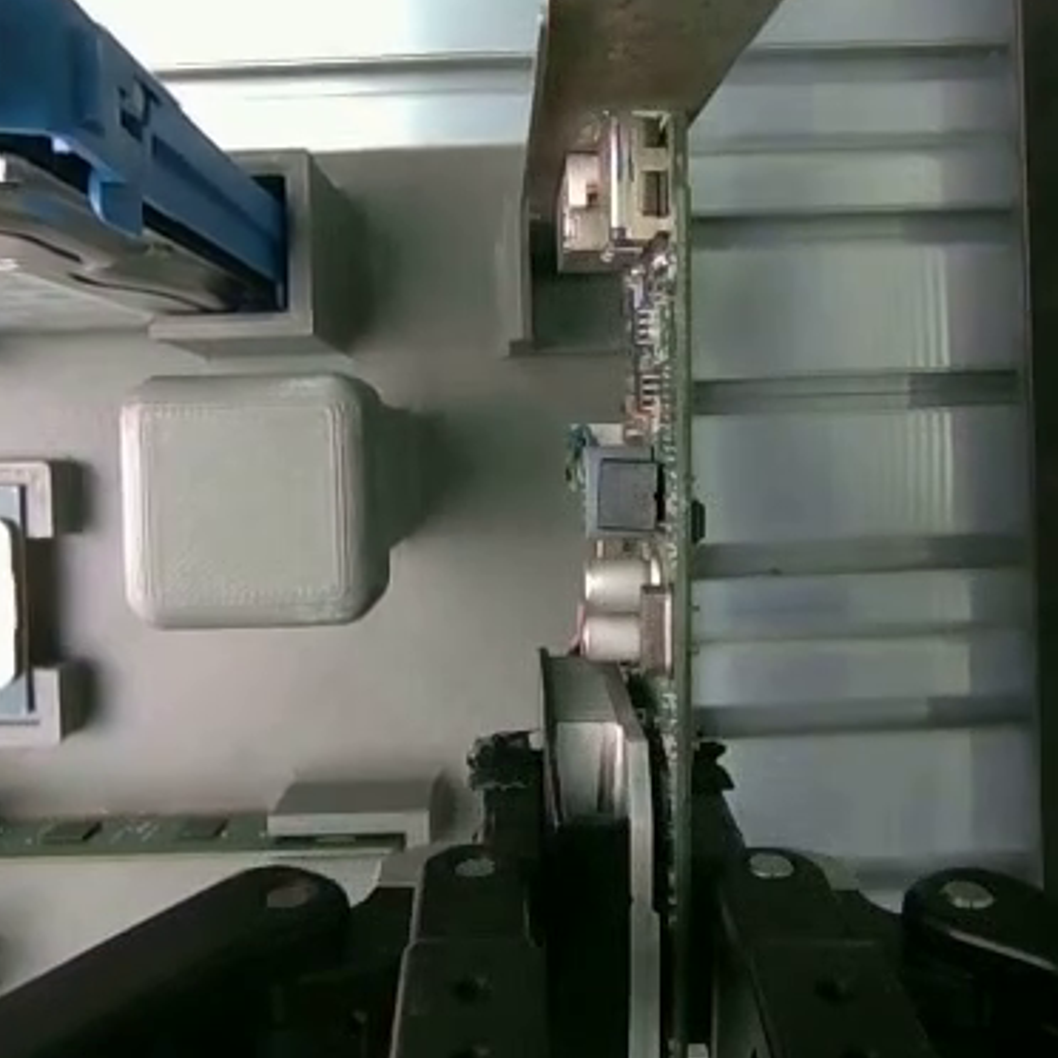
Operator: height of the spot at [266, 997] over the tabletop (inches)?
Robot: 6.8 inches
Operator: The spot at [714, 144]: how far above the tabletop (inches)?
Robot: 0.0 inches
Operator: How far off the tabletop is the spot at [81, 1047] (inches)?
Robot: 7.3 inches
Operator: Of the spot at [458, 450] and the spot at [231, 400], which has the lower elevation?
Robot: the spot at [458, 450]
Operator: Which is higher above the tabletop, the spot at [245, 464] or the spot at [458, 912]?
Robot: the spot at [458, 912]
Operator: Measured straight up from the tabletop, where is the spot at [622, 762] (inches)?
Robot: 5.5 inches
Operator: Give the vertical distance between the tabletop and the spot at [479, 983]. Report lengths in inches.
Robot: 7.1 inches
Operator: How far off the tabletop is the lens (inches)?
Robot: 10.5 inches
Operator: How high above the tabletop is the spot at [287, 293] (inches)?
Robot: 1.6 inches
